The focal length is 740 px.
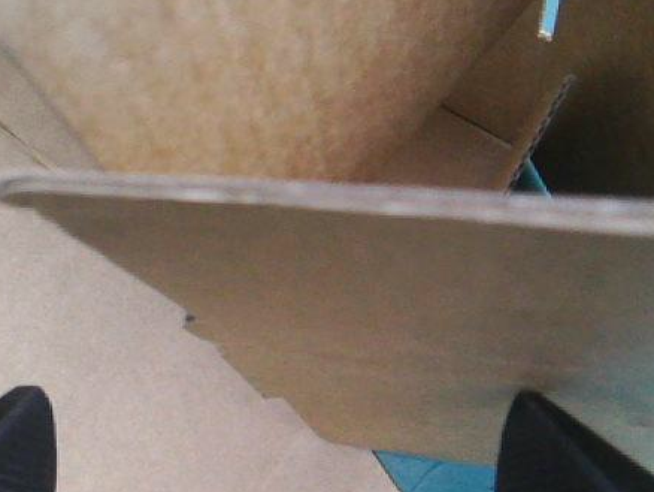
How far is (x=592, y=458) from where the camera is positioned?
0.325 ft

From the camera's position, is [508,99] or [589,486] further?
[508,99]

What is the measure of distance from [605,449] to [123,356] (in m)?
0.177

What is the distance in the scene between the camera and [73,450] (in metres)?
0.237

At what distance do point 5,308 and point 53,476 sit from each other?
156mm

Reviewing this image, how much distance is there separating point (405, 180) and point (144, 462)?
0.124m

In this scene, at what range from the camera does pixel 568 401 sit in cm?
12.4

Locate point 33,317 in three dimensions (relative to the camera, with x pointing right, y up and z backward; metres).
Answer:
(-0.103, -0.025, -0.253)

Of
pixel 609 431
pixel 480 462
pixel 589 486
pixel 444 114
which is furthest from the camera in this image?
pixel 444 114

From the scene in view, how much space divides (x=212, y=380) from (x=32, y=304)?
0.073 m

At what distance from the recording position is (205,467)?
0.230 meters

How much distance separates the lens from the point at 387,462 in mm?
222

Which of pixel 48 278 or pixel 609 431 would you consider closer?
pixel 609 431

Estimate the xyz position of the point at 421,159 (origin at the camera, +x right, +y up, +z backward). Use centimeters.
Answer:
(3.1, 2.9, -24.7)

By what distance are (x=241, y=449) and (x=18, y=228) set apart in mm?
117

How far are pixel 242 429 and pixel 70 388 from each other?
0.203 ft

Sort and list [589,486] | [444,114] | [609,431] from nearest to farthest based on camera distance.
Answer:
[589,486] < [609,431] < [444,114]

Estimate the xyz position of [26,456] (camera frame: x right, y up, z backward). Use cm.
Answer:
(-4.4, -3.1, -10.5)

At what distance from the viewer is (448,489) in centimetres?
21.7

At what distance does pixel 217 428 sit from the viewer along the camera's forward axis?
0.233 meters

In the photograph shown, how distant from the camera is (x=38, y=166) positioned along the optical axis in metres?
0.270

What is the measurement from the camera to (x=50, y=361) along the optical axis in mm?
248
